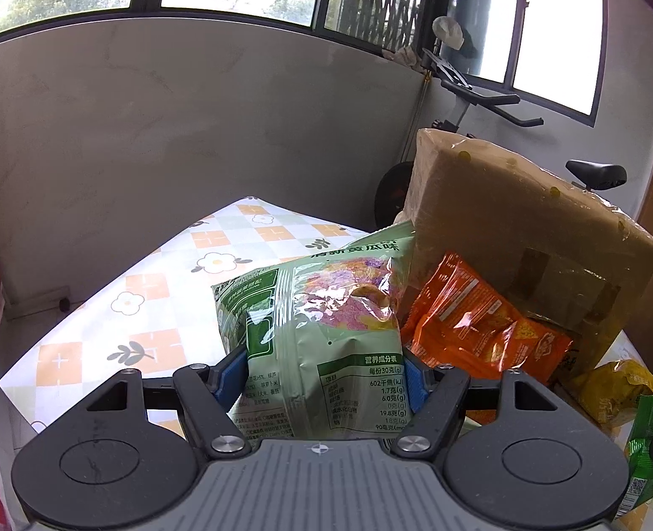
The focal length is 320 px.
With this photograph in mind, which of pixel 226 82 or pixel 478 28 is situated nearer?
pixel 226 82

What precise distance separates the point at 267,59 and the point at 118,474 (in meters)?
1.21

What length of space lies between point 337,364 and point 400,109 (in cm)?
158.0

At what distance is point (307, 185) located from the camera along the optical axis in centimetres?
134.1

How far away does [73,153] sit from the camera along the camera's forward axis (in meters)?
0.72

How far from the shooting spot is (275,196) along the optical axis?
4.189 feet

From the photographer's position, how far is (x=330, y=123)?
124.8 centimetres

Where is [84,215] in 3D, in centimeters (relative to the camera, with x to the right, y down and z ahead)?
(-83.1, -17.7, 84.4)

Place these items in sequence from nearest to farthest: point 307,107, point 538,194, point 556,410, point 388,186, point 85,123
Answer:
point 556,410 → point 538,194 → point 85,123 → point 307,107 → point 388,186

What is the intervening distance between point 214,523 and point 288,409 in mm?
71

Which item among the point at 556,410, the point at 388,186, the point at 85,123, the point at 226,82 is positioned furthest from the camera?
the point at 388,186

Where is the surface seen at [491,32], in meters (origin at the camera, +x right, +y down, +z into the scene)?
(0.876, -1.240, 1.154)

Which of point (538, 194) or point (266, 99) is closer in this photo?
point (538, 194)

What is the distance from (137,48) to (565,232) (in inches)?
43.88

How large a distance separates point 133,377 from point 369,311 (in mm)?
87

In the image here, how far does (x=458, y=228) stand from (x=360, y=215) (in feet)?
4.62

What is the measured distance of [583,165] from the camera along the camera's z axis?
72.3 cm

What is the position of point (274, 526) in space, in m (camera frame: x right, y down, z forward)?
(-0.008, 0.041, 0.037)

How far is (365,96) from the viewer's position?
4.169 feet

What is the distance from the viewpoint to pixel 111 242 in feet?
3.13

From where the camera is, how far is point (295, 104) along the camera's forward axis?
1.11 meters

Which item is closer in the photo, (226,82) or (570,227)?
(570,227)

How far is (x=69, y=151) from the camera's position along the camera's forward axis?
70.6cm
